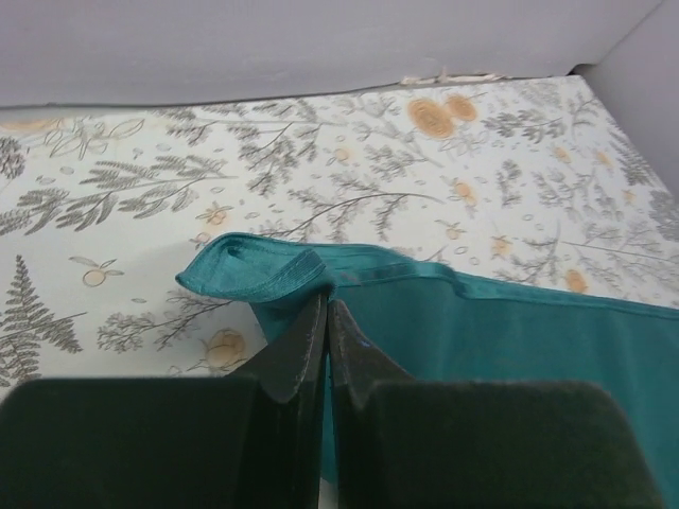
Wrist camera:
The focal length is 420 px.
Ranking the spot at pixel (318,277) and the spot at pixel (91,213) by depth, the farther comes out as the spot at pixel (91,213).
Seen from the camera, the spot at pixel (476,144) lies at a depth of 0.33 m.
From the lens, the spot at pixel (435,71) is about 0.36 m away.
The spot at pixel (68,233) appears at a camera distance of 0.19 m.
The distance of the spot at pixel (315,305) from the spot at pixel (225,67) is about 0.19 m.
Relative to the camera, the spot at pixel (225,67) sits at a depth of 0.26 m.
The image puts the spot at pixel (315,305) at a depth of 0.13 m.
